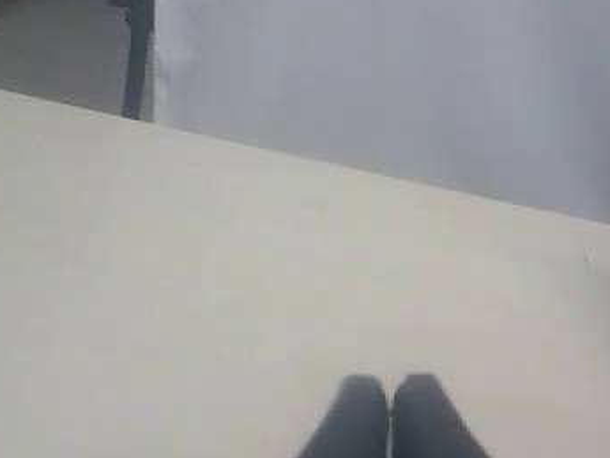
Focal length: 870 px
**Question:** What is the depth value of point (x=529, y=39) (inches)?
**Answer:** That's 45.1 inches.

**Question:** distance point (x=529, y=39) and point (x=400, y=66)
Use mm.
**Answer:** Somewhere around 177 millimeters.

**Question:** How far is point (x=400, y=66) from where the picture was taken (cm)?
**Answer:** Roughly 116.5 centimeters.

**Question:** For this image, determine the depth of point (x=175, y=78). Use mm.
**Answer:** It's about 1177 millimeters away.

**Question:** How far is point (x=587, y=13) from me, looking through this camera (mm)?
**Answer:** Roughly 1123 millimeters.

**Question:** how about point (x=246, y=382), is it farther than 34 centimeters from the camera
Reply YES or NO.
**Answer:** YES.

